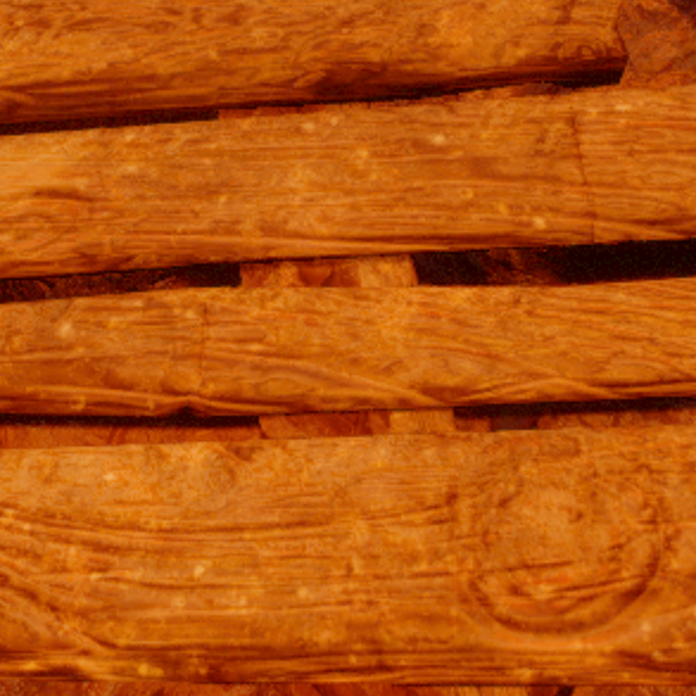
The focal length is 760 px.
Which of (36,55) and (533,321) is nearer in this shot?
(533,321)

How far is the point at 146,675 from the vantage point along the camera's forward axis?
837 millimetres

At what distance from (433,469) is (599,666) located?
0.80ft

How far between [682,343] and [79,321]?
2.46 feet

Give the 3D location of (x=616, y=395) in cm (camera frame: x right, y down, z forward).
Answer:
(31, 5, 91)

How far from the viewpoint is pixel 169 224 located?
1.03 metres

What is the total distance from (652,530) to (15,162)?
0.98 m

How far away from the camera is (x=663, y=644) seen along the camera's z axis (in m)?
0.79

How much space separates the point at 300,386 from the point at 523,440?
0.87 feet

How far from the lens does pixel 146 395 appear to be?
3.11 feet

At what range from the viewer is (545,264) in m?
1.43

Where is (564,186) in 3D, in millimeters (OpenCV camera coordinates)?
(286, -219, 1005)

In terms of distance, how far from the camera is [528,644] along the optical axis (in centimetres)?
80

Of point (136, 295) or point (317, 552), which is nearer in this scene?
point (317, 552)

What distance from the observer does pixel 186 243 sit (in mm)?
1022

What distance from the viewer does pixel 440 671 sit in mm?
813

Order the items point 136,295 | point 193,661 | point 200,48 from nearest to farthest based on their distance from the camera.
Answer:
point 193,661, point 136,295, point 200,48

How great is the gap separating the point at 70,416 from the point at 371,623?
1.47 ft

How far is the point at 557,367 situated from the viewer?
0.92 meters

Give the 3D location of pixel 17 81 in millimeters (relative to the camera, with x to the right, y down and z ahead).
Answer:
(-528, -427, 1150)

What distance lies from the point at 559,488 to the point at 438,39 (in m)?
0.67

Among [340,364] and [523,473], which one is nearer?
[523,473]

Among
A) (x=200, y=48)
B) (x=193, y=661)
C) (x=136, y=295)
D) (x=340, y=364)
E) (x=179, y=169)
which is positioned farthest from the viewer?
(x=200, y=48)
